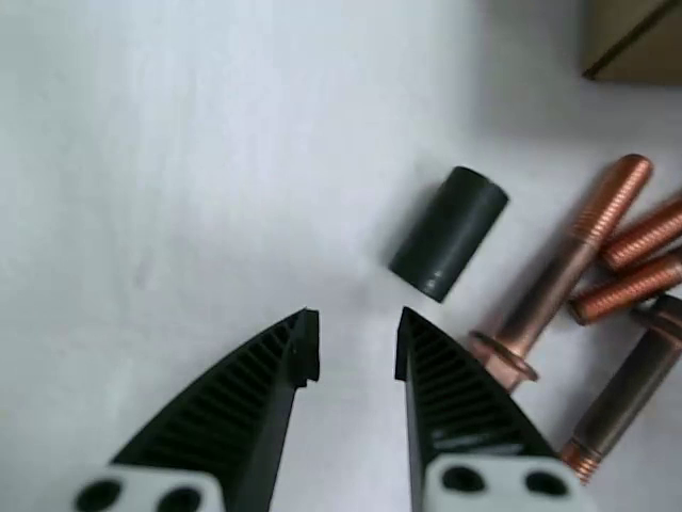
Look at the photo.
Q1. Could you tell me the width of the sleeve @ (x=448, y=233)?
A1. 1.7 cm.

Q2. What's the real length of the sleeve @ (x=448, y=233), longest dimension?
A2. 3.5 cm.

Q3. So how far is the sleeve @ (x=448, y=233) from the bolts @ (x=556, y=280)?
A3. 3.3 cm.

Q4. Estimate the distance between the camera and the sleeve @ (x=448, y=233).
A4. 12.8 cm.

